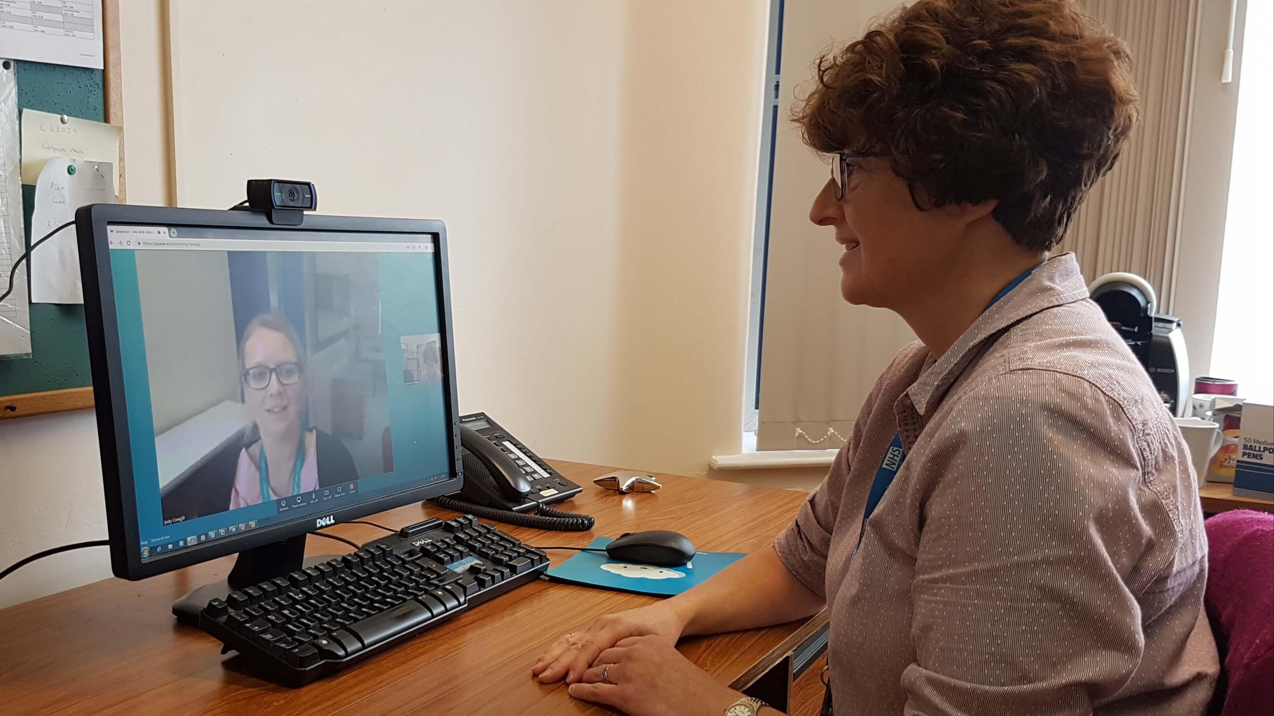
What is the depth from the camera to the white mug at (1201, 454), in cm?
231.8
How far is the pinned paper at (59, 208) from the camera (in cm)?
122.1
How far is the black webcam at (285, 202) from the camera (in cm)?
107.4
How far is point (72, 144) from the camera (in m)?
1.211
